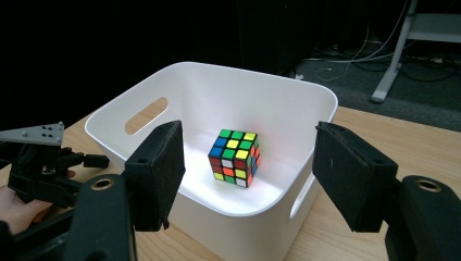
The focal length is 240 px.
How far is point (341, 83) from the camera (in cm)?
162.3
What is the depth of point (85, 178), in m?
0.418
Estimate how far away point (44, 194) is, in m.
0.314
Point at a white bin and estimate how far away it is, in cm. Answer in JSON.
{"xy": [244, 220], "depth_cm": 16.2}
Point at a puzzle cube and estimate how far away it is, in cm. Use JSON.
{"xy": [234, 158], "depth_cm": 31.5}
